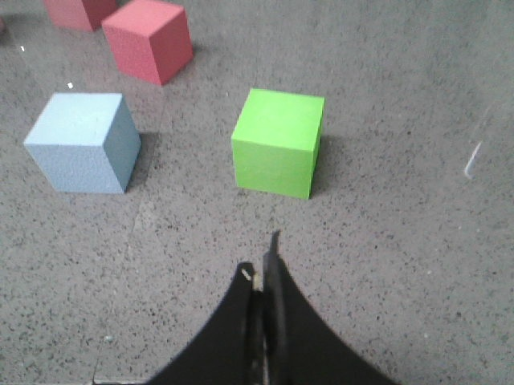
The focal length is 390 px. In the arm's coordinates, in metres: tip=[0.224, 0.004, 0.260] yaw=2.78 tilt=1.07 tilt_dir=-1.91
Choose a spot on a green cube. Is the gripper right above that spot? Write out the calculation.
Green cube: pixel (277, 132)
Where the gripper would land: below the image
Offset right in the image ≈ 0.009 m
Offset up in the image ≈ 0.166 m
Image right, in the arm's axes = (cos(yaw), sin(yaw)) = (cos(2.78), sin(2.78)) = (-0.935, 0.354)
Image up, in the arm's axes = (-sin(yaw), cos(yaw)) = (-0.354, -0.935)
Move = offset right * image right + offset up * image up = 0.009 * (-0.935, 0.354) + 0.166 * (-0.354, -0.935) = (-0.067, -0.152) m
Goal = tip + move = (0.224, 0.004) + (-0.067, -0.152) = (0.157, -0.148) m
Length of the move = sqrt((-0.067)^2 + (-0.152)^2) = 0.166 m
Lined up (within 0.02 m)? 0.166 >= 0.02, so no
